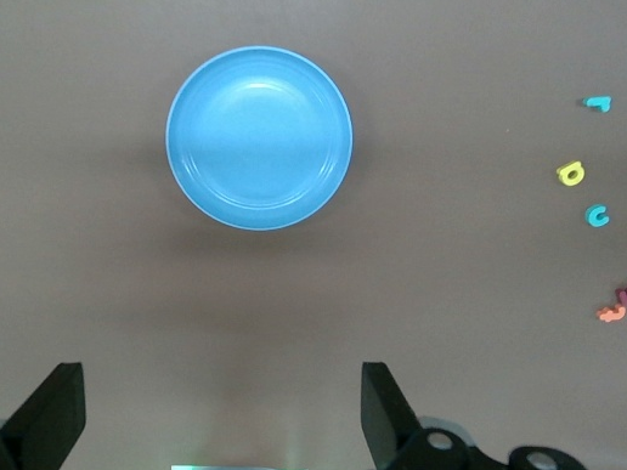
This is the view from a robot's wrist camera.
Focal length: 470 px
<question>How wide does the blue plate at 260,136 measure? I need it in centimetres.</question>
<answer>Around 20cm</answer>
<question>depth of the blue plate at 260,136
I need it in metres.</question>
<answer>Around 0.51m</answer>
